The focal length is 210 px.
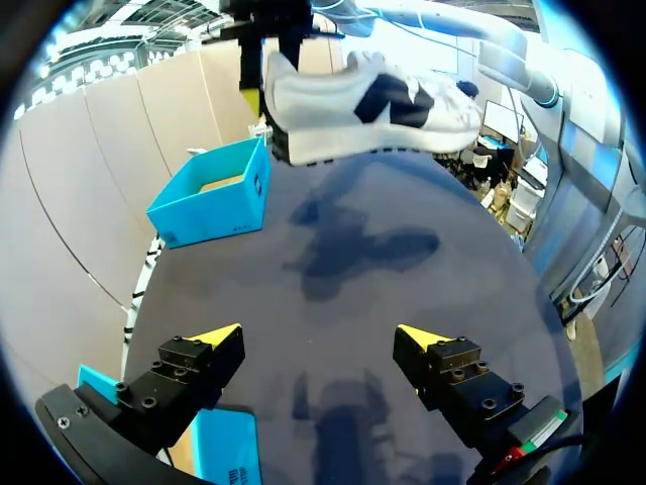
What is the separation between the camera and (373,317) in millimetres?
330

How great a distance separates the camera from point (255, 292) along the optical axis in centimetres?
38.9

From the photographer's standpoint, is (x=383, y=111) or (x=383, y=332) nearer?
(x=383, y=111)

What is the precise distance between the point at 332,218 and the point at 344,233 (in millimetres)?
61

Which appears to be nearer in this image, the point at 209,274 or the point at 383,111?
the point at 383,111

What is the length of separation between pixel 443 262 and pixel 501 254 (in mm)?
178

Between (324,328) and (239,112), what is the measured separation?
8.641 ft

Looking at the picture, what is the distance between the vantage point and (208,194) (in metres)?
0.417

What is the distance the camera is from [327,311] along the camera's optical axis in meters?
0.348

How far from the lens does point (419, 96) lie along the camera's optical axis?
0.163 metres

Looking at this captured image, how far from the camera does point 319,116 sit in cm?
16.9

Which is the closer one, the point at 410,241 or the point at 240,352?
the point at 240,352

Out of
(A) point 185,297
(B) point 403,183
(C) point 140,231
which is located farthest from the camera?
(C) point 140,231

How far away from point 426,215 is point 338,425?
48.8cm

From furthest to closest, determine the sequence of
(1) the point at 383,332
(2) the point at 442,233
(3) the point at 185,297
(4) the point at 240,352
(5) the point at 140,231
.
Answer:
(5) the point at 140,231, (2) the point at 442,233, (3) the point at 185,297, (1) the point at 383,332, (4) the point at 240,352

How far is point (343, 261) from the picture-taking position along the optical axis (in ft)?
1.381

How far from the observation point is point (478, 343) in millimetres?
260

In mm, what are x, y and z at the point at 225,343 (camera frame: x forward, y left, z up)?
(86, 45, -45)

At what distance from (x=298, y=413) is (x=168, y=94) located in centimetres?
286.1

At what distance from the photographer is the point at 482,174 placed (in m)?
1.693

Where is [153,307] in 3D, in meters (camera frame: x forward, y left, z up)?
(0.375, 0.394, -0.142)

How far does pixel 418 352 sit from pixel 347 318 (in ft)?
0.872

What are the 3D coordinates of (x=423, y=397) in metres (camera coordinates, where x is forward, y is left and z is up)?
(0.065, -0.043, -0.062)
